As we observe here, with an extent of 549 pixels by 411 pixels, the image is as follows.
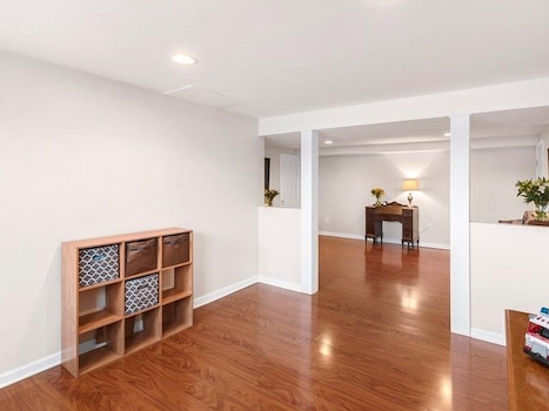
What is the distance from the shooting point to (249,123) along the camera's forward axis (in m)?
4.15

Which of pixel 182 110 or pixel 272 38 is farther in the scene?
pixel 182 110

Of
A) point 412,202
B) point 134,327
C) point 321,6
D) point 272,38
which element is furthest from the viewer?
point 412,202

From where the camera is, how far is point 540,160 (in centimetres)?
445

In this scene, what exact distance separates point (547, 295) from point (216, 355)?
2.76 metres

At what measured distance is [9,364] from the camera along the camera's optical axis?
238 centimetres

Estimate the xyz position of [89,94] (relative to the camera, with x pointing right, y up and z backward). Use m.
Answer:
(-1.48, 0.91, -2.66)

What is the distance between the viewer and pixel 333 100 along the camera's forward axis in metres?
3.19

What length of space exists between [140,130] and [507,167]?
19.9 feet

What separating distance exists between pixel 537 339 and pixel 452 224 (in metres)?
1.71

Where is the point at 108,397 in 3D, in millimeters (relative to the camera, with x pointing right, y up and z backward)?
(-1064, -1251, -2171)

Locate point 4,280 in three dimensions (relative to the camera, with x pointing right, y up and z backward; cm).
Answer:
(-182, -50, -233)

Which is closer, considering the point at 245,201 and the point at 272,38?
the point at 272,38

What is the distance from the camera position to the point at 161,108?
316 centimetres

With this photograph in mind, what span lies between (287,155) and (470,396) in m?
5.41

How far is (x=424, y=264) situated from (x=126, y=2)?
525cm

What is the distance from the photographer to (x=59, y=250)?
2.56 m

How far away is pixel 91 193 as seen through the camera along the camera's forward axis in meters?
2.72

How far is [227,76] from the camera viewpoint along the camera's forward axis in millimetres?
2598

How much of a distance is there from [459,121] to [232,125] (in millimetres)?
2544

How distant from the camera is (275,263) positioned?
4.26 meters

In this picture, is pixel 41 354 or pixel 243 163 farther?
pixel 243 163

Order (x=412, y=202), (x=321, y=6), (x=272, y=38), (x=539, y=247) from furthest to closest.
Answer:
(x=412, y=202), (x=539, y=247), (x=272, y=38), (x=321, y=6)
